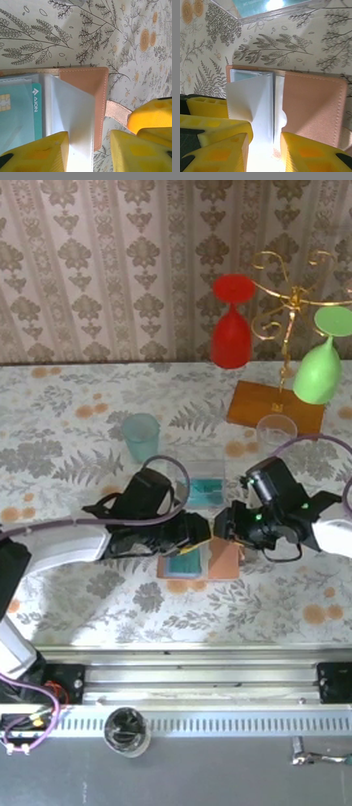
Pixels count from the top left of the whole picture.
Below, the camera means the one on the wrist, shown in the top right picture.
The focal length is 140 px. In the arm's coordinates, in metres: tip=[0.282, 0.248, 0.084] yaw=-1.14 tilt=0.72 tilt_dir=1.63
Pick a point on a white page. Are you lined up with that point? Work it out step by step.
White page: at (251, 100)
Spot straight below the gripper: (299, 114)
Gap right in the image: about -0.031 m
Gap up in the image: about 0.016 m
Image right, in the arm's axes = (cos(yaw), sin(yaw)) = (cos(-1.14), sin(-1.14)) = (0.418, -0.909)
Image up, in the arm's axes = (-sin(yaw), cos(yaw)) = (0.909, 0.418)
Move = gap right * image right + gap up * image up = -0.031 * (0.418, -0.909) + 0.016 * (0.909, 0.418) = (0.002, 0.035) m
Goal = tip + move = (0.282, 0.248) + (0.002, 0.035) = (0.284, 0.283) m
Distance to move = sqrt(0.002^2 + 0.035^2) = 0.035 m
Lined up (within 0.02 m)? 0.035 >= 0.02, so no
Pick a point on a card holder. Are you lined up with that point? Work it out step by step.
Card holder: at (313, 107)
Spot straight below the gripper: (299, 114)
Gap right in the image: about 0.014 m
Gap up in the image: about 0.010 m
Image right, in the arm's axes = (cos(yaw), sin(yaw)) = (cos(-1.14), sin(-1.14)) = (0.418, -0.909)
Image up, in the arm's axes = (-sin(yaw), cos(yaw)) = (0.909, 0.418)
Move = gap right * image right + gap up * image up = 0.014 * (0.418, -0.909) + 0.010 * (0.909, 0.418) = (0.015, -0.009) m
Goal = tip + move = (0.282, 0.248) + (0.015, -0.009) = (0.297, 0.239) m
Distance to move = sqrt(0.015^2 + (-0.009)^2) = 0.017 m
Lined up (within 0.02 m)? 0.017 < 0.02, so yes
